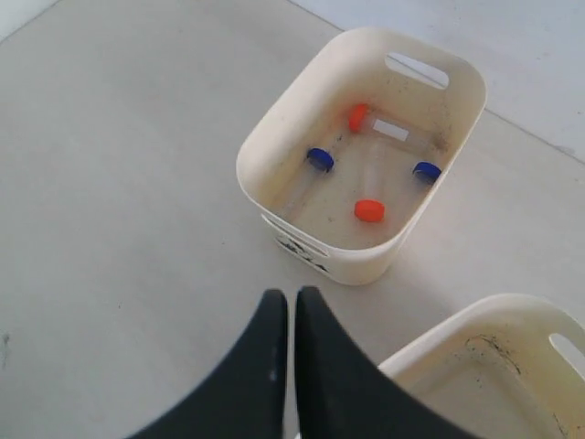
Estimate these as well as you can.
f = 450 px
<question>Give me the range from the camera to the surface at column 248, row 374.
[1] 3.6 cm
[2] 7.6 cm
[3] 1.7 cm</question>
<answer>[2]</answer>
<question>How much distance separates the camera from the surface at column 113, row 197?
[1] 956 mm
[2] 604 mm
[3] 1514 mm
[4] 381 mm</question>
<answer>[2]</answer>
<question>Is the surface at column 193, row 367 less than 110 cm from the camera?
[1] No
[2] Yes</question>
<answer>[2]</answer>
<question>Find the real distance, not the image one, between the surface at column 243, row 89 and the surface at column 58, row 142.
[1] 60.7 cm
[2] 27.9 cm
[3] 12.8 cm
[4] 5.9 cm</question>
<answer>[2]</answer>
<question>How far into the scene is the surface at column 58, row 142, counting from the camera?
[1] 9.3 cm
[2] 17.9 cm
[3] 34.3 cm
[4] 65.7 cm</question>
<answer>[4]</answer>
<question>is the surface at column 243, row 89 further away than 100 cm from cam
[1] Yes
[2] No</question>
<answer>[2]</answer>
